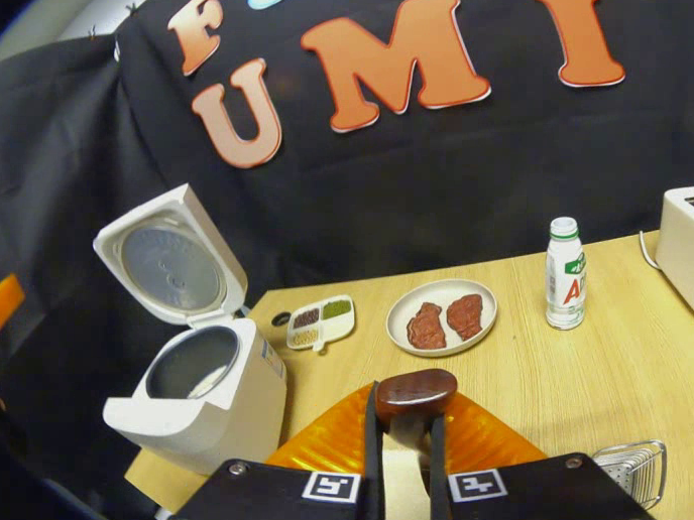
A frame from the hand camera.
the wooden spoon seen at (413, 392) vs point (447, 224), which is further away Point (447, 224).
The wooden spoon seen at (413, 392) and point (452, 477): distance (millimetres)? 45 mm.
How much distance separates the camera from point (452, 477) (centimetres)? 6.7 cm.
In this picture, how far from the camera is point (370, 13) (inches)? 19.7 in.
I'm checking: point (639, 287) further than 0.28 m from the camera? Yes.
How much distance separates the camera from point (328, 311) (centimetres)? 74.2 cm.
